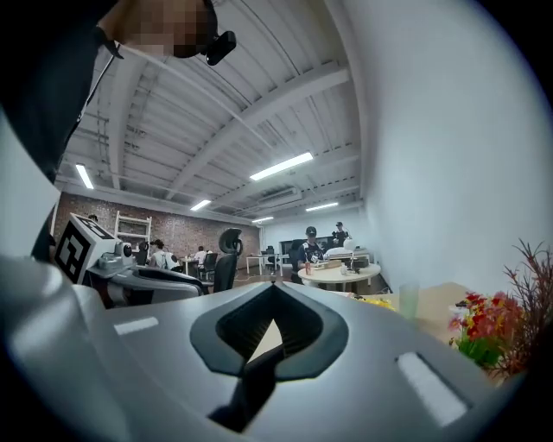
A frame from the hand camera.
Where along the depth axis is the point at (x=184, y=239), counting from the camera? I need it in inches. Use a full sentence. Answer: From where the picture was taken, the point at (x=184, y=239) is about 161.5 inches away.
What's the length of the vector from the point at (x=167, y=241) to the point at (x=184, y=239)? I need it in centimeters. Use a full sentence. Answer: Going straight from the point at (x=167, y=241) to the point at (x=184, y=239) covers 62.2 centimeters.
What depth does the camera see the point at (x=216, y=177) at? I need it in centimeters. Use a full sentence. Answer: The point at (x=216, y=177) is at a depth of 322.9 centimeters.
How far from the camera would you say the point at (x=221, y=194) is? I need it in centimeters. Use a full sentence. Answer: Along the camera's viewing axis, the point at (x=221, y=194) is 429.8 centimeters out.
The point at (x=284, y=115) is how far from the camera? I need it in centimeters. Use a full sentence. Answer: The point at (x=284, y=115) sits 172.7 centimeters from the camera.
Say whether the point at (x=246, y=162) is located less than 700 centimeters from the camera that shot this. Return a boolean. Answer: true
